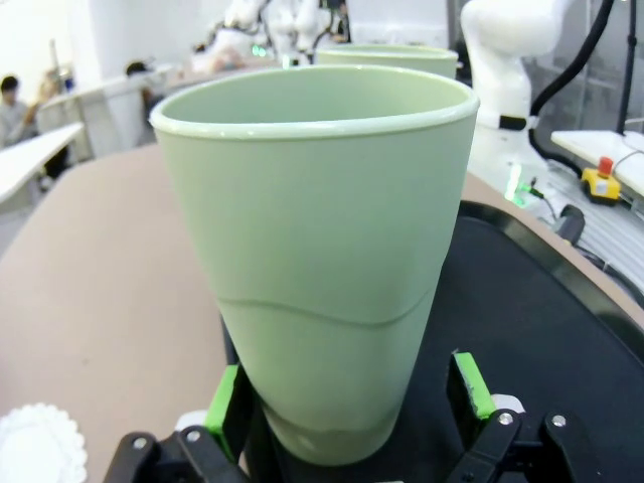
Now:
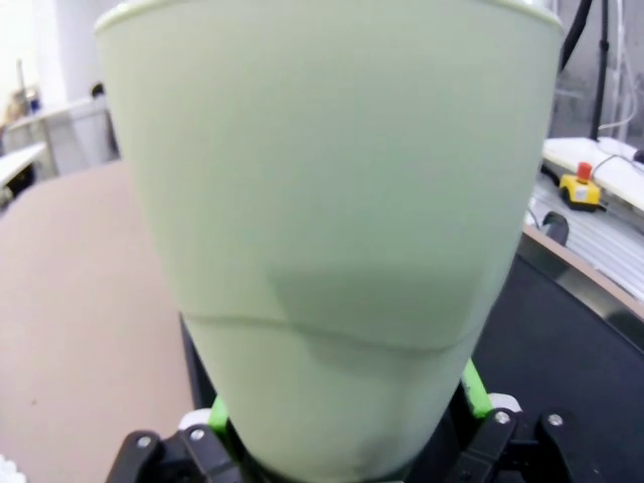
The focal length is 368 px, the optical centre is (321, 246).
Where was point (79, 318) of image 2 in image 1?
[125, 290]
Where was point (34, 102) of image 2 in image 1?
[68, 80]
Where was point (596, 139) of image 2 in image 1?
[622, 133]
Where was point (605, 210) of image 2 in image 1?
[629, 206]
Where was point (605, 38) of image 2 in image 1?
[633, 34]
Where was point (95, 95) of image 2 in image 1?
[129, 73]
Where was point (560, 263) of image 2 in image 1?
[557, 258]
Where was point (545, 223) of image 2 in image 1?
[562, 215]
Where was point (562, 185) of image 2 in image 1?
[584, 178]
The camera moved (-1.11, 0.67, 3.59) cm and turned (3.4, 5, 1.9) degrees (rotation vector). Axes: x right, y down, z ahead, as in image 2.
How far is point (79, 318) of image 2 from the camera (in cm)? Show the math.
Same point in image 1: (125, 290)
Lens distortion: too large to triangulate
Estimated depth ~ 21.8 cm
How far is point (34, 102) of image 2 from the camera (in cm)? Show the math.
Same point in image 1: (68, 80)
Lens distortion: too large to triangulate
Estimated depth ~ 234.3 cm
